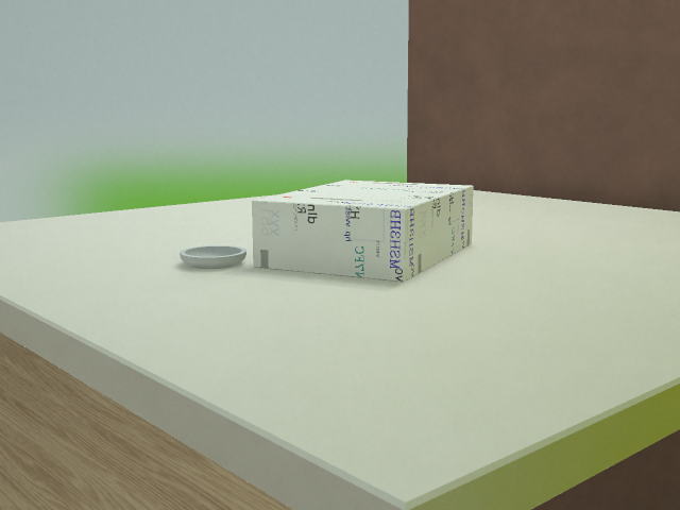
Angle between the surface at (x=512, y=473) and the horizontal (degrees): 90
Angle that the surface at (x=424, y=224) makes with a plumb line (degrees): 0
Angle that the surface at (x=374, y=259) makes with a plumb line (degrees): 0
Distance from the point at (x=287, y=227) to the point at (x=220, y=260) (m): 0.064
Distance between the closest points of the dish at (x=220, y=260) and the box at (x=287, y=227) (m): 0.010
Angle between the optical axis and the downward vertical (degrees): 79
